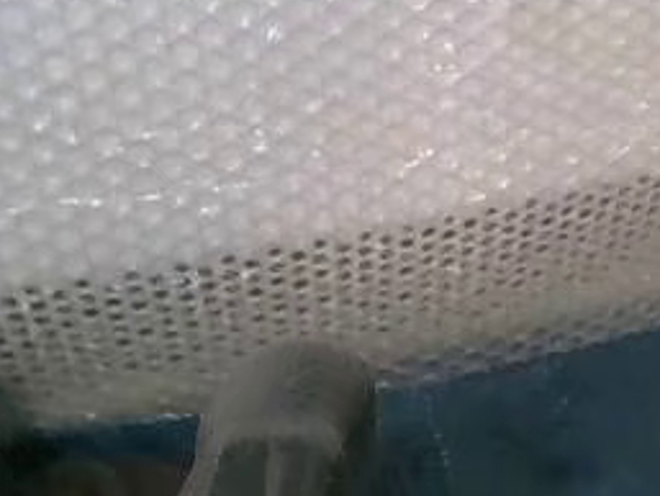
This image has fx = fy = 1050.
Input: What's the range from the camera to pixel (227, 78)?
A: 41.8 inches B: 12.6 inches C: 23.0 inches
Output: B
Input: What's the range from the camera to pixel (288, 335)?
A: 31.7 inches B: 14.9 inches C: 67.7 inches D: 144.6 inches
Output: B
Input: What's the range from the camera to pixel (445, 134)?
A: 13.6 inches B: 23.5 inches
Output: A
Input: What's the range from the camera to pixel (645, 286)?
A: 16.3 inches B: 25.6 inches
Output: A
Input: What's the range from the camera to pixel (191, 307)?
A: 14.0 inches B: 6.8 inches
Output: A
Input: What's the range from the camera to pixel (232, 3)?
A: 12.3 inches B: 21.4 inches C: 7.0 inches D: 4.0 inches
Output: A
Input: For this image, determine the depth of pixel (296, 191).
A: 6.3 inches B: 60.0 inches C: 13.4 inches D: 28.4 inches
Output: C
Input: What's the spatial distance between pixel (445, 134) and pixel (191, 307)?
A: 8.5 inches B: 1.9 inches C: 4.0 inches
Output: C
